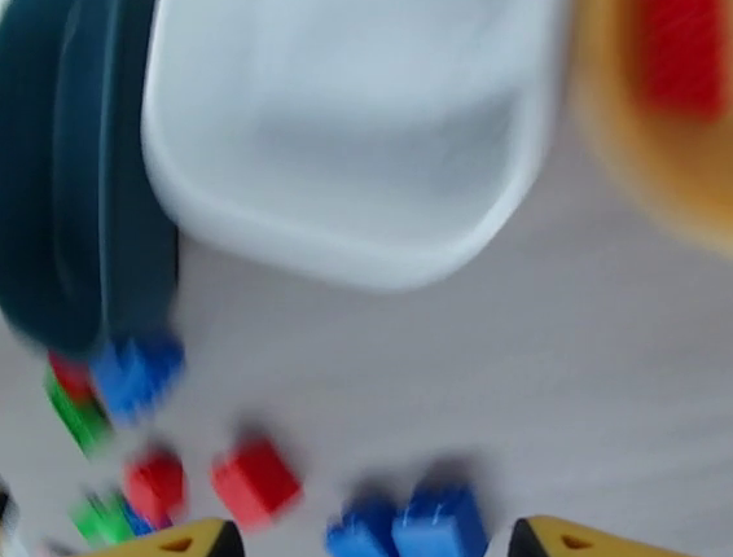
From where the camera sits, does the surface at (36,412) lie nearer than the surface at (562,18)? Reply YES or NO. -> NO
From where the camera sits, does the surface at (106,397) lie nearer than the surface at (728,403)? Reply YES or NO. -> NO
From where the camera sits, does the surface at (118,463) lie nearer than the surface at (531,275)? Reply YES or NO. -> NO
Find the distance between the surface at (118,463) and the surface at (562,18). -> 0.425m
What depth does the camera see the surface at (389,60) at? -> 0.222m
What's the distance between the surface at (728,403) and the surface at (36,412)? -> 0.551m
Checking: how far is the surface at (389,60) from the surface at (106,397)? -> 0.266m
